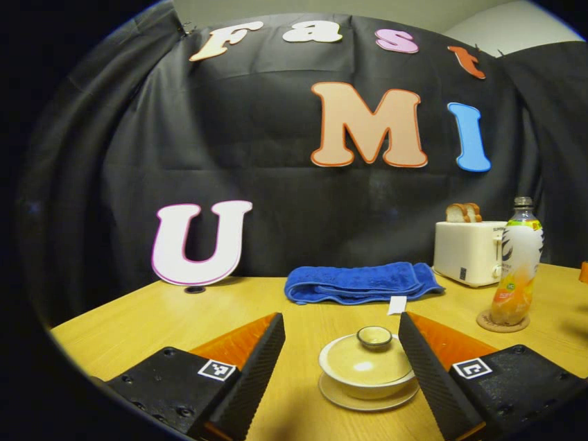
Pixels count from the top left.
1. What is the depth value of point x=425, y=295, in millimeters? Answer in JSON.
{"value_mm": 411}
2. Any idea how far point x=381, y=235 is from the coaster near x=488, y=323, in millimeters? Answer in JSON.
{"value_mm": 483}
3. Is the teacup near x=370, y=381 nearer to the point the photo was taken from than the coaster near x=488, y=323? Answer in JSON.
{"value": true}
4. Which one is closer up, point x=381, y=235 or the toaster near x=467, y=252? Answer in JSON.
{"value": "toaster near x=467, y=252"}
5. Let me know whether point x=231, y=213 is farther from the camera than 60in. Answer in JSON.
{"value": false}
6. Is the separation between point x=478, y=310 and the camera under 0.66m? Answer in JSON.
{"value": true}
